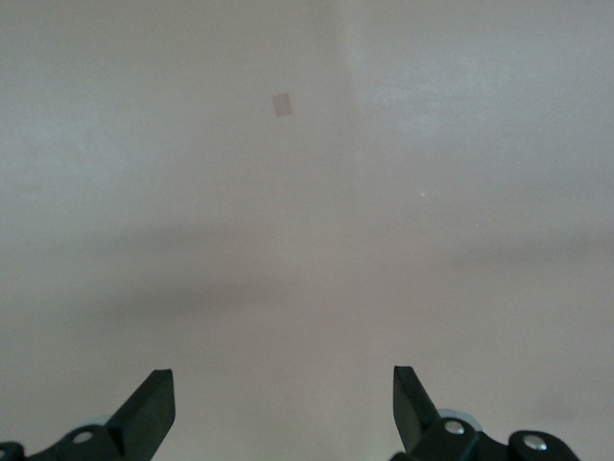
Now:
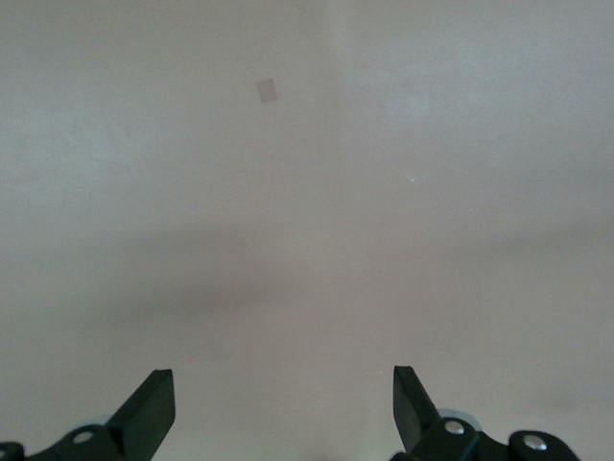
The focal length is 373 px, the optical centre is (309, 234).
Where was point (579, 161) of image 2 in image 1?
[582, 180]
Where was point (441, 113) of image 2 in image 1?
[451, 131]
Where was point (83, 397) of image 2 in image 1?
[87, 406]
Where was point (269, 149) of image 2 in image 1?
[282, 162]
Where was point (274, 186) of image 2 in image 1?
[287, 199]
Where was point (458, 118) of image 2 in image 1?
[467, 136]
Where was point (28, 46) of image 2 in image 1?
[43, 54]
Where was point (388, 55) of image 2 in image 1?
[401, 73]
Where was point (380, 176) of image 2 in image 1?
[391, 190]
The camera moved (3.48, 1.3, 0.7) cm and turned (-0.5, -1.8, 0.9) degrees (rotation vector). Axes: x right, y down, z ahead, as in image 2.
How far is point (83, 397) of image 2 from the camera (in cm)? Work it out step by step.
Same point in image 1: (87, 406)
Lens distortion: small
Corrected for the turn = (87, 406) rotated by (0.5, 1.8, -0.9) degrees = (106, 402)
Parallax in x = 106 - 83 = 23 px
Pixels from centre = 106 - 309 = -203 px
Depth = (focal length × move right - pixels from centre × move ahead) / parallax = (373 × 3.48 - (-203) × 0.7) / 23 = (1298.04 - (-142.1)) / 23 = 1440.14 / 23 = 62.6 cm
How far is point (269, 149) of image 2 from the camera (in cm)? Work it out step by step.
Same point in image 1: (282, 162)
Lens distortion: small
Corrected for the turn = (282, 162) rotated by (0.5, 1.8, -0.9) degrees = (293, 159)
Parallax in x = 293 - 269 = 24 px
Pixels from centre = 293 - 309 = -16 px
Depth = (focal length × move right - pixels from centre × move ahead) / parallax = (373 × 3.48 - (-16) × 0.7) / 24 = (1298.04 - (-11.2)) / 24 = 1309.24 / 24 = 54.6 cm
